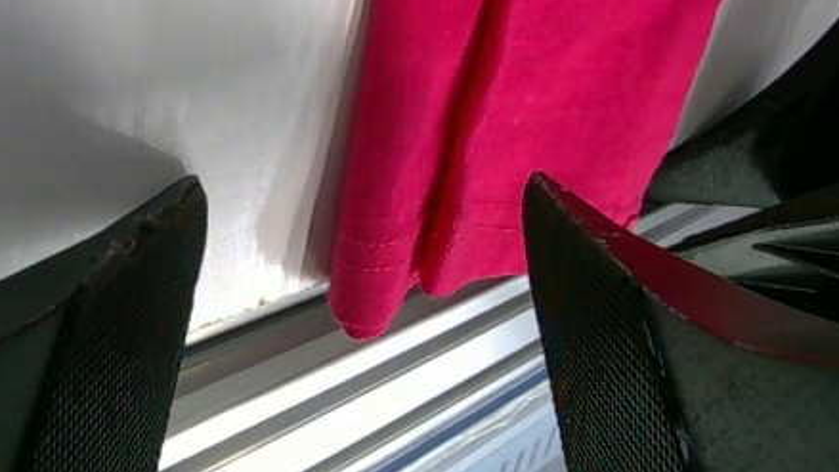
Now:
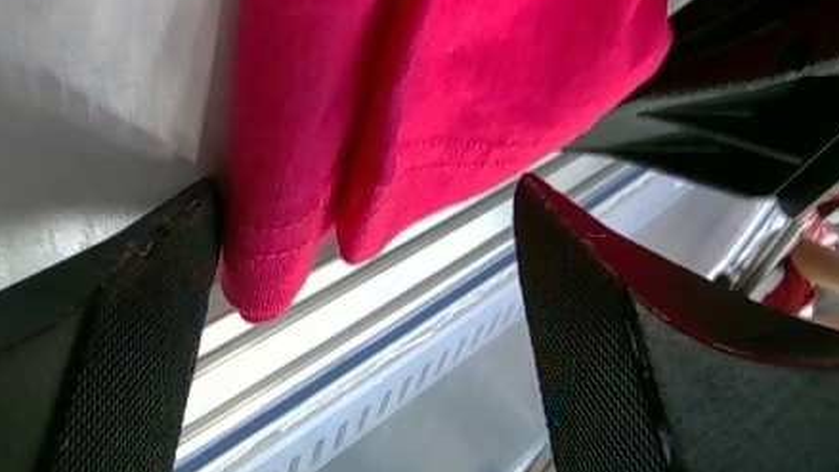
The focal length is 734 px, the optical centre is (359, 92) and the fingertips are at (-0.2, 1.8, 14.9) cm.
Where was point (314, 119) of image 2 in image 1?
[413, 154]
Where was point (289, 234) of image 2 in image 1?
[392, 250]
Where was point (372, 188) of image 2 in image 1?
[451, 223]
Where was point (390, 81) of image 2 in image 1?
[471, 132]
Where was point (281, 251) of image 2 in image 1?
[385, 265]
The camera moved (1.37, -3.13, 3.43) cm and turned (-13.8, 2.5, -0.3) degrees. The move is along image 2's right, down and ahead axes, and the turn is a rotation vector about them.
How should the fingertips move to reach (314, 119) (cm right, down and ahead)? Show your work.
Match in image 1: (413, 154)
Lens distortion: small
Without the rotation = (413, 154) rotated by (13.8, -2.5, 0.3) degrees = (381, -24)
Shift in y = -24 − 119 = -143 px
Pixels from centre = -24 − 92 = -116 px
Depth = (focal length × move down − pixels from centre × move ahead) / shift = (734 × (-3.13) − (-116) × 3.43) / (-143) = (-2297.42 − (-397.88)) / (-143) = -1899.54 / (-143) = 13.3 cm
Right of the camera = (x − centre x) × depth / focal length = (314 − 359) × 13.3 / 734 = -0.8 cm
Down from the camera = (y − centre y) × depth / focal length = (119 − 92) × 13.3 / 734 = 0.5 cm
Offset = (right, down, depth) − fingertips = (-0.8, 0.5, 13.3) − (-0.2, 1.8, 14.9) = (-0.6, -1.3, -1.6) cm
Would closing now pinch that exact spot? no
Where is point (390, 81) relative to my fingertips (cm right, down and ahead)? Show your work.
Match in image 1: (471, 132)
Lens distortion: small
Without the rotation = (471, 132) rotated by (13.8, -2.5, 0.3) degrees = (440, -46)
Shift in y = -46 − 81 = -127 px
Pixels from centre = -46 − 92 = -138 px
Depth = (focal length × move down − pixels from centre × move ahead) / shift = (734 × (-3.13) − (-138) × 3.43) / (-127) = (-2297.42 − (-473.34)) / (-127) = -1824.08 / (-127) = 14.4 cm
Right of the camera = (x − centre x) × depth / focal length = (390 − 359) × 14.4 / 734 = 0.6 cm
Down from the camera = (y − centre y) × depth / focal length = (81 − 92) × 14.4 / 734 = -0.2 cm
Offset = (right, down, depth) − fingertips = (0.6, -0.2, 14.4) − (-0.2, 1.8, 14.9) = (0.8, -2.0, -0.5) cm
Would closing now pinch that exact spot? maybe
